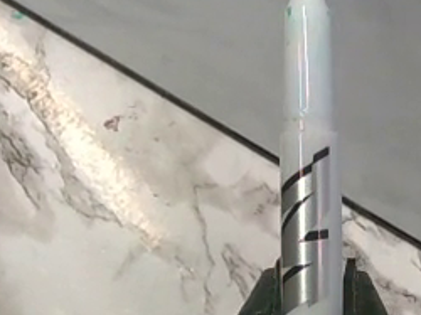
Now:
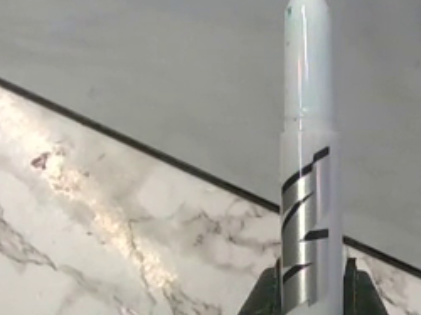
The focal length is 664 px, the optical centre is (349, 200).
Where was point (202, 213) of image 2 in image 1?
[264, 184]
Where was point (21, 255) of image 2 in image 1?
[89, 210]
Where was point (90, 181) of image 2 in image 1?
[159, 146]
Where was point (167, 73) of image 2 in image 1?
[239, 49]
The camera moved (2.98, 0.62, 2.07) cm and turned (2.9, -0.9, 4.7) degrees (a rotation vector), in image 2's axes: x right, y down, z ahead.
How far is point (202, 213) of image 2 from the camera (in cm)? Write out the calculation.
Same point in image 1: (264, 184)
Lens distortion: small
With the camera's turn undone = (264, 184) rotated by (-2.9, 0.9, -4.7) degrees = (275, 224)
Disparity in x = 275 - 202 = 73 px
Pixels from centre = 275 - 349 = -74 px
Depth = (focal length * move right - pixels from centre * move ahead) / disparity = (664 * 2.98 - (-74) * 2.07) / 73 = (1978.72 - (-153.18)) / 73 = 2131.9 / 73 = 29.2 cm
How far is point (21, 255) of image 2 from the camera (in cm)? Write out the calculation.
Same point in image 1: (89, 210)
Lens distortion: small
With the camera's turn undone = (89, 210) rotated by (-2.9, 0.9, -4.7) degrees = (103, 264)
Disparity in x = 103 - 21 = 82 px
Pixels from centre = 103 - 349 = -246 px
Depth = (focal length * move right - pixels from centre * move ahead) / disparity = (664 * 2.98 - (-246) * 2.07) / 82 = (1978.72 - (-509.22)) / 82 = 2487.94 / 82 = 30.3 cm
